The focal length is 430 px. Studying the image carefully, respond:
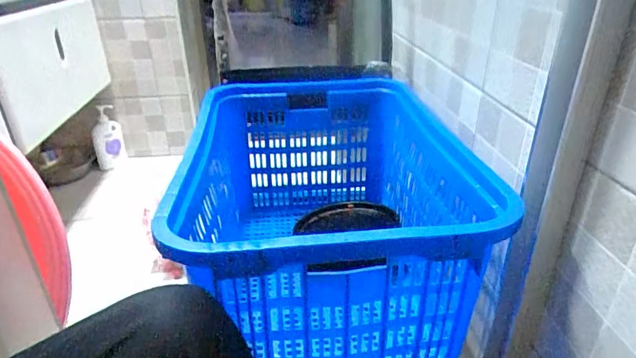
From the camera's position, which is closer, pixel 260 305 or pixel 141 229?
pixel 260 305

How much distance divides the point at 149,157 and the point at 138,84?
1.044 feet

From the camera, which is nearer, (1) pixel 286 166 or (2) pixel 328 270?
(2) pixel 328 270

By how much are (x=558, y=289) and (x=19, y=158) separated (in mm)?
818

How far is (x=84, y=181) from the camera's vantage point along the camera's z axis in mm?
1609

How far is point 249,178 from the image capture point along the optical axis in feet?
3.859

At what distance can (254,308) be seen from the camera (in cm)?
55.1

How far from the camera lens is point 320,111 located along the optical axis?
1057mm

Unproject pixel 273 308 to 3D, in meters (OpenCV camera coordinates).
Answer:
(-0.058, 0.166, 0.554)

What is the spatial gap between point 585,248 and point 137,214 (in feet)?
4.789

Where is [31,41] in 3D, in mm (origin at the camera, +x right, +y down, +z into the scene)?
(-853, -410, 1287)

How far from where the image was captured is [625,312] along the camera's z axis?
0.464 m

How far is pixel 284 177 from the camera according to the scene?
1159 mm

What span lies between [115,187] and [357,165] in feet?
3.260

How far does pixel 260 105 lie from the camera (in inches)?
40.84

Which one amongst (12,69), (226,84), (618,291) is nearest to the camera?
(618,291)

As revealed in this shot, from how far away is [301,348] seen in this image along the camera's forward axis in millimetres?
598

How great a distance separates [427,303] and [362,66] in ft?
2.272

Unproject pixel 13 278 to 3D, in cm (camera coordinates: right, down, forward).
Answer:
(-35.2, 11.5, 50.0)

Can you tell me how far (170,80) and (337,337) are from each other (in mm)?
1332

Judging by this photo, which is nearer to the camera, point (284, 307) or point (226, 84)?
point (284, 307)

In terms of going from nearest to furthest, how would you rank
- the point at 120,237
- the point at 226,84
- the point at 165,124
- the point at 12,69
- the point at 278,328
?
the point at 278,328, the point at 226,84, the point at 12,69, the point at 120,237, the point at 165,124

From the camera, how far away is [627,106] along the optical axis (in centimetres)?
44.6
